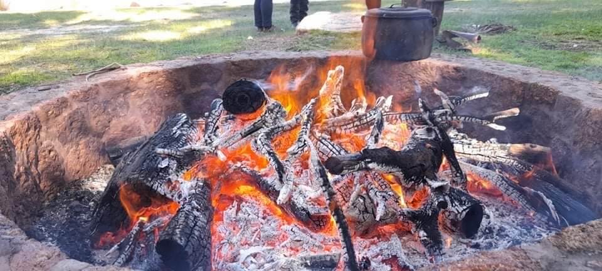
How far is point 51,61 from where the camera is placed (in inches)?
189

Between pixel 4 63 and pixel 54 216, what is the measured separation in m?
3.41

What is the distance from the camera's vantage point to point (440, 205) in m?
2.10

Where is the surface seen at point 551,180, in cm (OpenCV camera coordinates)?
(148, 27, 250)

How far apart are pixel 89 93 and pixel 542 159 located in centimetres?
302

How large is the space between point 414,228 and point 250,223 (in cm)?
84

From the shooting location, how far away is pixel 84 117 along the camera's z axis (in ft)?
9.48

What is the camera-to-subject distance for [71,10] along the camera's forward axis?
1296cm

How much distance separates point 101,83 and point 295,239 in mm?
1917

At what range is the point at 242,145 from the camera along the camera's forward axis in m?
2.51

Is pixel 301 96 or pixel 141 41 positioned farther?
pixel 141 41

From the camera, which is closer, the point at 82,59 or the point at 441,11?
the point at 82,59

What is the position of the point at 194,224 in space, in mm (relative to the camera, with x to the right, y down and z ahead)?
(-482, 405, 1911)

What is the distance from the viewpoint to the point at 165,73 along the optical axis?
337cm

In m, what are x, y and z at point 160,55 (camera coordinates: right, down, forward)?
(-1.70, -0.97, 5.12)

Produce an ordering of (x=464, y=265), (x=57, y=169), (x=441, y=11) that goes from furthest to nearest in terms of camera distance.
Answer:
1. (x=441, y=11)
2. (x=57, y=169)
3. (x=464, y=265)

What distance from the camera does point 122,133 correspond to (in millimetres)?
3199

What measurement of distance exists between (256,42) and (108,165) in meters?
3.46

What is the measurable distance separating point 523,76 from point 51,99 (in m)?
3.19

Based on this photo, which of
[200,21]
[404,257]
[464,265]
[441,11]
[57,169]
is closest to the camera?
[464,265]

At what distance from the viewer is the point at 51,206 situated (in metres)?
2.52

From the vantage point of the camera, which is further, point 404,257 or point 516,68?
point 516,68

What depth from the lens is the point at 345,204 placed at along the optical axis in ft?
6.98
